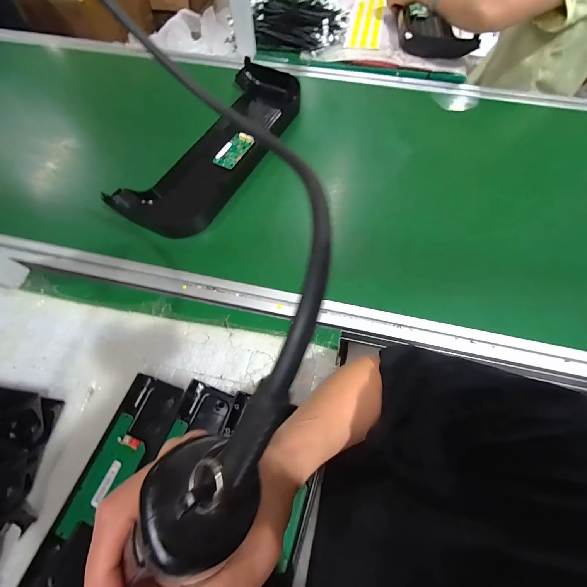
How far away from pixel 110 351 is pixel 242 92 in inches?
25.87

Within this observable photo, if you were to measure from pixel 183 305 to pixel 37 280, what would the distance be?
0.911 feet

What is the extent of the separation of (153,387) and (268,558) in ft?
1.086

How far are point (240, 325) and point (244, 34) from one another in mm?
752

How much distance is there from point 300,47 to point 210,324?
0.791 m

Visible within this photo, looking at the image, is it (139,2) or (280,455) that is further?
(139,2)

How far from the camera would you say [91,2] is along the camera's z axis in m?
1.417

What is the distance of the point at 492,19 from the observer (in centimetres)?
57.9

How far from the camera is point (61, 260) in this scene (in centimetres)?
50.7

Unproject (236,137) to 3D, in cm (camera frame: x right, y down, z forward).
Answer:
(-12.7, -34.4, 60.7)

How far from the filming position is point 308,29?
73.1cm

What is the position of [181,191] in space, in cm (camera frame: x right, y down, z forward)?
(-23.1, -21.1, 56.9)

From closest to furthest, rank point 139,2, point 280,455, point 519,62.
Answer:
point 280,455, point 519,62, point 139,2

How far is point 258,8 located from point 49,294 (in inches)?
35.13

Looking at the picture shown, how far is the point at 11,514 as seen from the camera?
0.314m

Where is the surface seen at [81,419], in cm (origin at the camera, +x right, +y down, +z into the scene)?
(-29.5, 17.5, 38.2)

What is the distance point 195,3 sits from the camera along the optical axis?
185.1 cm

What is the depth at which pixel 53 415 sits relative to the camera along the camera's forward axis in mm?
373

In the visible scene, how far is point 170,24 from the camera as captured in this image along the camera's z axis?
1.115 metres

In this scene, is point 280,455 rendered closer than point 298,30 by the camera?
Yes

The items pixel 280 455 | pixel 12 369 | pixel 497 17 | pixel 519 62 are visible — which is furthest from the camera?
pixel 519 62

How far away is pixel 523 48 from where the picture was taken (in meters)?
0.681

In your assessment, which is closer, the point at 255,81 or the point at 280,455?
the point at 280,455
